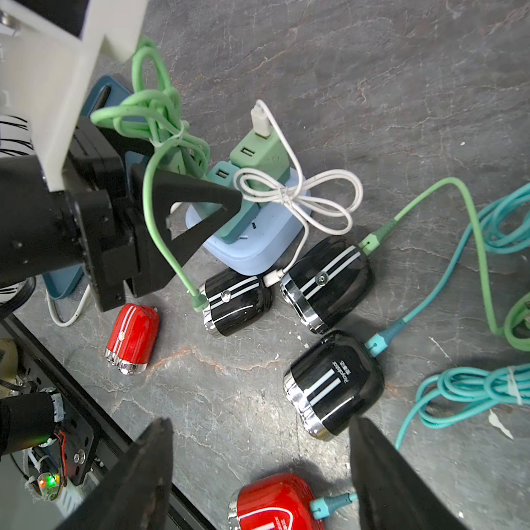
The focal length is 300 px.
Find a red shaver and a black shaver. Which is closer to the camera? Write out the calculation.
Red shaver: at (133, 335), depth ≈ 32.6 cm
Black shaver: at (327, 282), depth ≈ 22.6 cm
Depths: 22.6 < 32.6
Answer: black shaver
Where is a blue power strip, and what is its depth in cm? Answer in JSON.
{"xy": [268, 236], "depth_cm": 24.2}
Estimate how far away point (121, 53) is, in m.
0.127
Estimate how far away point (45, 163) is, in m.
0.128
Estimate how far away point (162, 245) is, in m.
0.154
